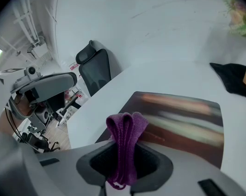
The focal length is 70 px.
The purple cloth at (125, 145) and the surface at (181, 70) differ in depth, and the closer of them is the purple cloth at (125, 145).
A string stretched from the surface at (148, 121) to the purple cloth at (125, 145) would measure 7.4 centimeters.
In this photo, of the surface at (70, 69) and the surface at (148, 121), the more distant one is the surface at (70, 69).
